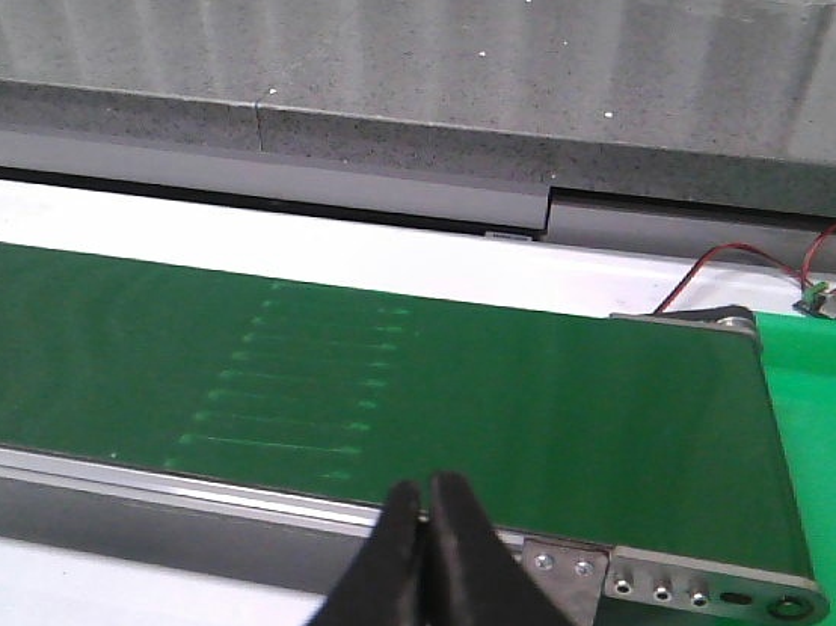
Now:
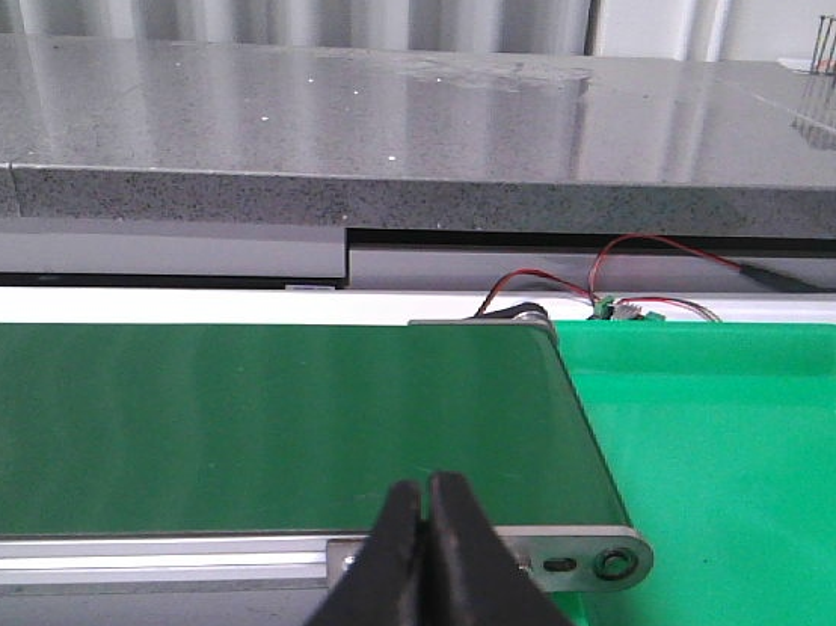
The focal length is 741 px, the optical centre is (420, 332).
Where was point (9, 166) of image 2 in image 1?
[255, 105]
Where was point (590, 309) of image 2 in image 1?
[798, 293]
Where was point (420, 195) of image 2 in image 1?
[634, 161]
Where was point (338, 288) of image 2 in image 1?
[535, 240]
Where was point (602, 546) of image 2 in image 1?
[780, 592]
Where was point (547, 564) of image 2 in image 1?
[723, 596]
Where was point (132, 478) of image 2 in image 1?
[364, 449]
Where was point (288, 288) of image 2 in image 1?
[488, 235]
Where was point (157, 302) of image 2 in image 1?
[369, 239]
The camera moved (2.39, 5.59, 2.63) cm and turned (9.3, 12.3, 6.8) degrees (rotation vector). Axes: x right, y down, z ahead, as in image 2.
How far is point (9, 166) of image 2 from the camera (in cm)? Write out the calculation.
Same point in image 1: (255, 105)
Lens distortion: small
Corrected for the turn = (255, 105) rotated by (-9.3, -12.3, -6.8) degrees = (66, 251)
Parallax in y = 251 − 166 = 85 px
Pixels from centre = 251 − 332 = -81 px
Depth = (focal length × move down − pixels from centre × move ahead) ÷ parallax = (741 × 5.59 − (-81) × 2.63) ÷ 85 = (4142.19 − (-213.03)) ÷ 85 = 4355.22 ÷ 85 = 51.2 cm
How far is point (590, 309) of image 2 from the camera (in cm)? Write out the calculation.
Same point in image 1: (798, 293)
Lens distortion: small
Corrected for the turn = (798, 293) rotated by (-9.3, -12.3, -6.8) degrees = (615, 380)
Parallax in y = 380 − 309 = 71 px
Pixels from centre = 380 − 332 = 48 px
Depth = (focal length × move down − pixels from centre × move ahead) ÷ parallax = (741 × 5.59 − 48 × 2.63) ÷ 71 = (4142.19 − 126.24) ÷ 71 = 4015.95 ÷ 71 = 56.6 cm
